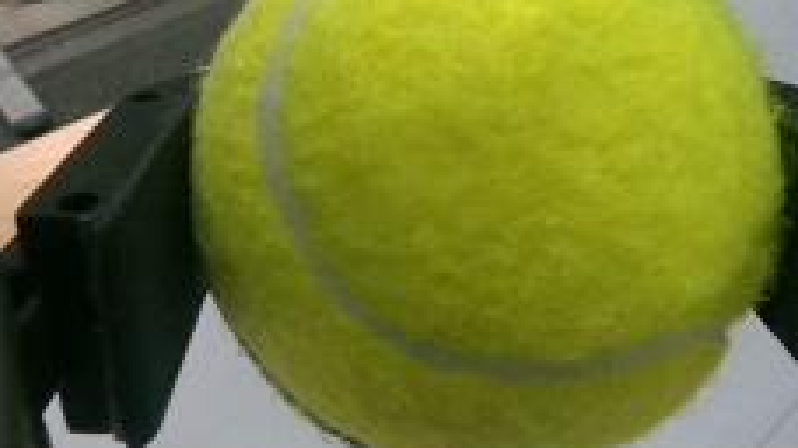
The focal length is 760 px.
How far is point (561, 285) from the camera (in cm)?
7.7
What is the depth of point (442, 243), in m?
0.077
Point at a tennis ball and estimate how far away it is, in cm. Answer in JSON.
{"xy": [488, 152], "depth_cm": 7.6}
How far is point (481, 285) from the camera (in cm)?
7.7
